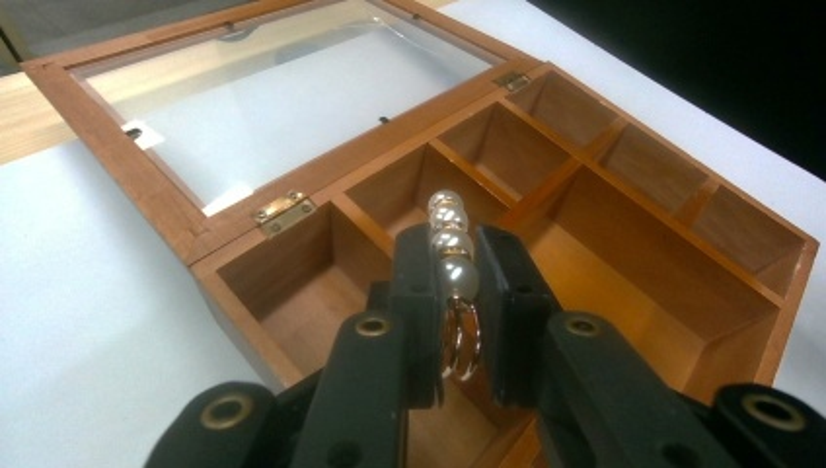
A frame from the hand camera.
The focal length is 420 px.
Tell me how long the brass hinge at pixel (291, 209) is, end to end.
2.4 cm
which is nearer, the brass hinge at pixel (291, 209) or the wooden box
the brass hinge
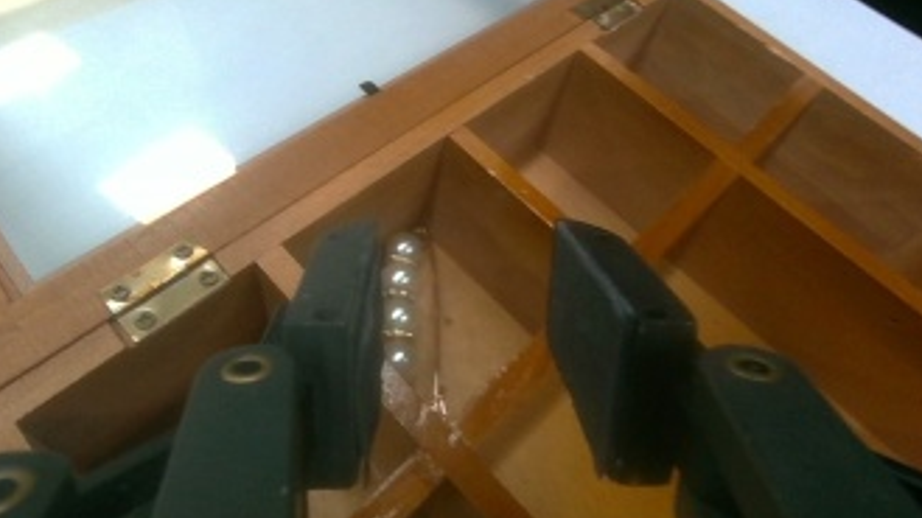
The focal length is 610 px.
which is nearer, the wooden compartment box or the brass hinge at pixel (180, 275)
the brass hinge
